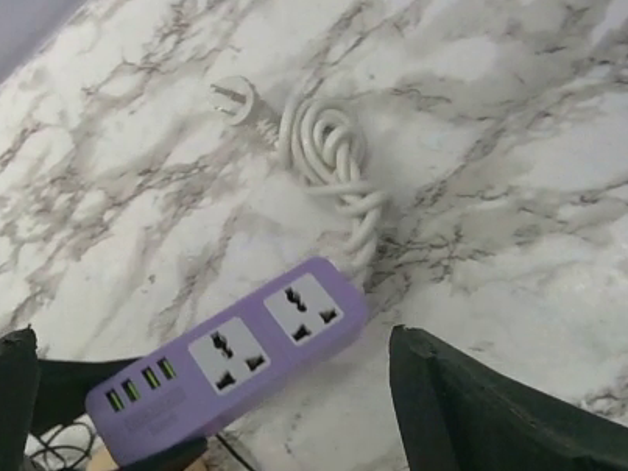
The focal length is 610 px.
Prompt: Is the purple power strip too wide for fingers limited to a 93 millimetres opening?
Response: no

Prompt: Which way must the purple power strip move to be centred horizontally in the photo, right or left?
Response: right

